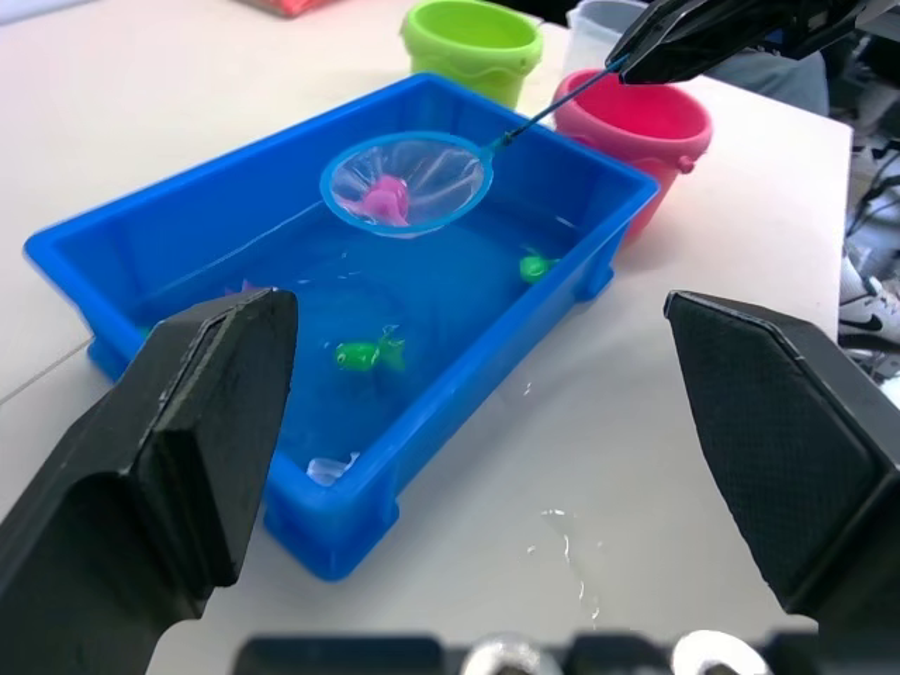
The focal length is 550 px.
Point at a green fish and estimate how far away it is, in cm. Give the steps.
Pixel: (357, 357)
Edges: (335, 351), (402, 349)
Size in the image = √((402 - 335)² + (351 - 349)²) = 67 px
True size ≈ 3.3 cm
Distance = focal length × true size / size in the image = 550 × 3.3 / 67 = 27.1 cm
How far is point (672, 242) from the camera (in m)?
0.404
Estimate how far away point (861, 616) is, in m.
0.060
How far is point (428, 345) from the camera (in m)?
0.288
